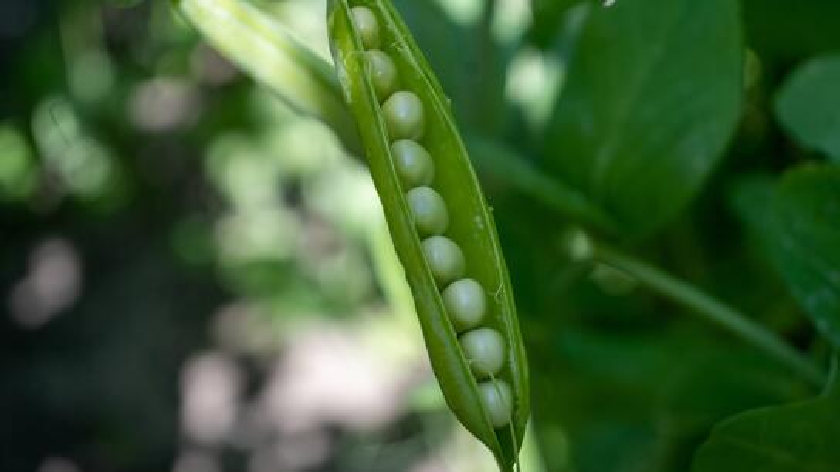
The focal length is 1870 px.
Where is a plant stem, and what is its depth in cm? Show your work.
Location: (711, 310)
Edges: (596, 246), (825, 378)
Size in pixels = √((825 − 596)² + (378 − 246)²) = 264 px
True size ≈ 5.3 cm
Distance = focal length × true size ÷ size in pixels = 1870 × 5.3 ÷ 264 = 37.5 cm
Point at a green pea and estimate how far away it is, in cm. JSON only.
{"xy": [465, 304], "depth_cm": 29.7}
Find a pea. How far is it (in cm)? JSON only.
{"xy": [383, 73], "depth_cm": 29.8}
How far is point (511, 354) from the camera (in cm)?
29.8
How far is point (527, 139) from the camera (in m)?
0.448
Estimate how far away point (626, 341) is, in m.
0.449
